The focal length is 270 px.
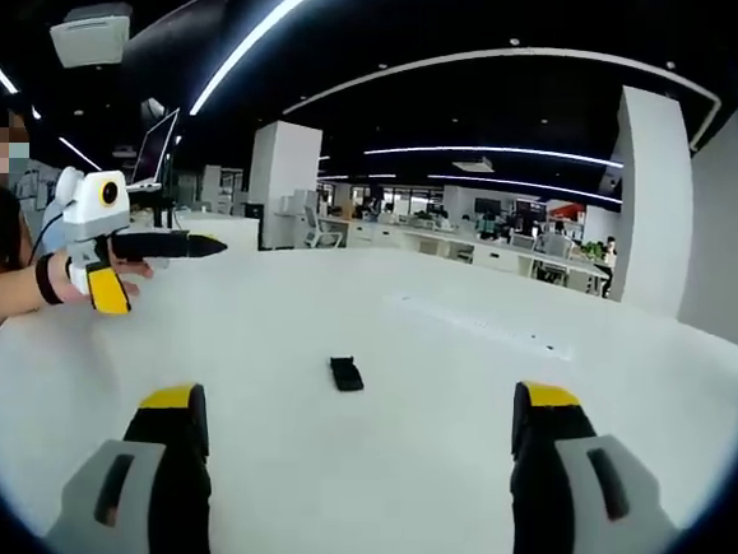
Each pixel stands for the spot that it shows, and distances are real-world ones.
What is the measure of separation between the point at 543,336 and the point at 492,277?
1.392 ft

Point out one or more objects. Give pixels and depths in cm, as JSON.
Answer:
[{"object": "buckle", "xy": [347, 373], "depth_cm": 19.9}]

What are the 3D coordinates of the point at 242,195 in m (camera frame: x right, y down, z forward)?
(-2.646, -1.715, 5.043)

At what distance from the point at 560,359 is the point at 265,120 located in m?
5.445

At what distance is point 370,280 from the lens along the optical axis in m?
0.533

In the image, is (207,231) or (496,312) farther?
(207,231)

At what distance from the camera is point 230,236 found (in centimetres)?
187.0

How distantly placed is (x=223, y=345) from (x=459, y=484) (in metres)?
0.228

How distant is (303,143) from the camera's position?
4.583 metres

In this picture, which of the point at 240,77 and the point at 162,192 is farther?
the point at 240,77

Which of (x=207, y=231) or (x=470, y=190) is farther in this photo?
(x=470, y=190)

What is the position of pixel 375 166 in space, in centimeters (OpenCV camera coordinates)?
(14.0, -223.8, 512.1)

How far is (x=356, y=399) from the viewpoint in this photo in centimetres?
18.6

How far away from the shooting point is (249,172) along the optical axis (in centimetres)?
503.7

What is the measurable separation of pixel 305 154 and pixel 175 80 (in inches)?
113.08

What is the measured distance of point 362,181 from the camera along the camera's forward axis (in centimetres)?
524.8

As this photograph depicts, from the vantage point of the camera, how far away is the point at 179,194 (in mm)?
4284

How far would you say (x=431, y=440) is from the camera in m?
0.148
